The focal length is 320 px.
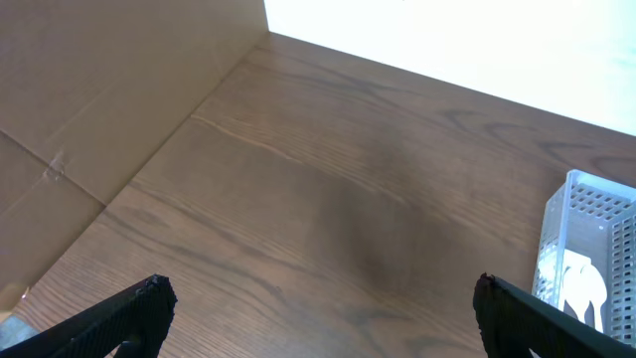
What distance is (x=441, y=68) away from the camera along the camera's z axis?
28.96 inches

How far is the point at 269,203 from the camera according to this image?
1.971 feet

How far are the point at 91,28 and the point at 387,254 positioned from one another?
0.571 meters

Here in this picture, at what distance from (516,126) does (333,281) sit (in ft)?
1.652

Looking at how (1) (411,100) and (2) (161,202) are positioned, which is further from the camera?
(1) (411,100)

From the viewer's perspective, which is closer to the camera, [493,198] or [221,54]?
[493,198]

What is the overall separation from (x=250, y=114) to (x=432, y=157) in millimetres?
399

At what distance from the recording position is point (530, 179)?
0.607 m

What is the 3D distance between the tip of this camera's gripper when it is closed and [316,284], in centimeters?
44.5

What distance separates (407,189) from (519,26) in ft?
1.203

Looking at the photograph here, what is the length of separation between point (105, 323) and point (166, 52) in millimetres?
649

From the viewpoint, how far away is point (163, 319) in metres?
0.091

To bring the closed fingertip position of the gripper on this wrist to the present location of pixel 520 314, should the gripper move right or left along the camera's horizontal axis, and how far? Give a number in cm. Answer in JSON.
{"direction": "right", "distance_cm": 4.7}

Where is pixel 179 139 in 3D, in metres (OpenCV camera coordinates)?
(-0.302, -0.085, 0.689)

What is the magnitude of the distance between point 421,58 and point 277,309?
0.613 metres

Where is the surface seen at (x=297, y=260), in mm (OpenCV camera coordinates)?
(-38, 135, 541)

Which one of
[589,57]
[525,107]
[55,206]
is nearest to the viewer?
[55,206]

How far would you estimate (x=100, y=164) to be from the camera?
0.567 metres

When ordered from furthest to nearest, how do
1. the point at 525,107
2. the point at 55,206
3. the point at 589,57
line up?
the point at 525,107, the point at 589,57, the point at 55,206

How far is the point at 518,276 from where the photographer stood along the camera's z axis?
51.4cm

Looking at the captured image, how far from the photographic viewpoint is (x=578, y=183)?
0.514 metres

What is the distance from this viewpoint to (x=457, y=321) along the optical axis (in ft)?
1.582

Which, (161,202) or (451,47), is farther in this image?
(451,47)

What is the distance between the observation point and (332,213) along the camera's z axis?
0.585 metres

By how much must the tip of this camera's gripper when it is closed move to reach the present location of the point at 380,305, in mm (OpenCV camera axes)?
(94, 162, 403)

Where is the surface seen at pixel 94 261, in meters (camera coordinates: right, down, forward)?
(-0.389, 0.141, 0.552)

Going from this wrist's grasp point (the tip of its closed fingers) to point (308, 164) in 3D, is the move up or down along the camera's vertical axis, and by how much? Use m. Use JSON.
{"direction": "up", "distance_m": 0.063}
